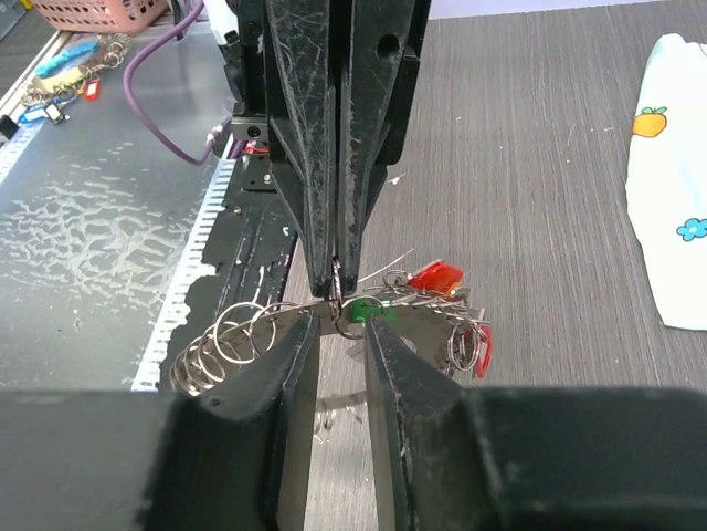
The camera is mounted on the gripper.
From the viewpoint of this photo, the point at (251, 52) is 17.1 centimeters away.
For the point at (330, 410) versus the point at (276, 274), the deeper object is the point at (276, 274).
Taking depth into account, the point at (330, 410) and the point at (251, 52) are 29.3 centimeters apart.
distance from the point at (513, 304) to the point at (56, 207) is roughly 57.5 centimeters
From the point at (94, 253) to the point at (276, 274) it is 23.6 centimeters.
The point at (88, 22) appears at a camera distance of 76.6 centimeters.
